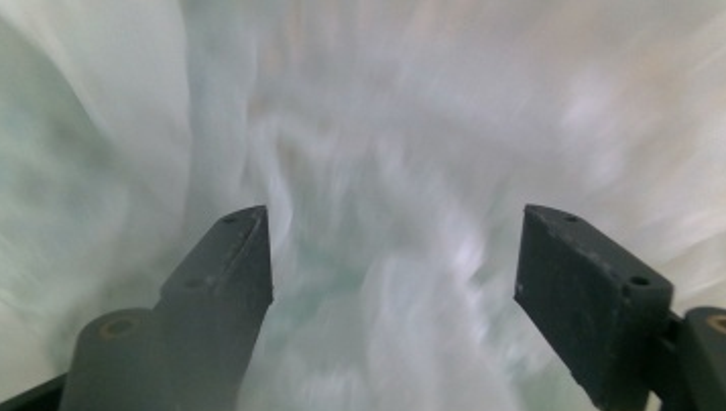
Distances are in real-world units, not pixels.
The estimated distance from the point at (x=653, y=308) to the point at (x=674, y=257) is 24 centimeters.
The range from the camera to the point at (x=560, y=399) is 25 centimeters.
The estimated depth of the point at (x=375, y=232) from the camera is 26 centimeters.
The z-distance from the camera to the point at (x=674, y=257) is 27 centimeters.
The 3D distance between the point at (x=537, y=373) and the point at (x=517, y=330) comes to 3 centimeters.
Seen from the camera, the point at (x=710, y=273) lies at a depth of 27 centimeters.
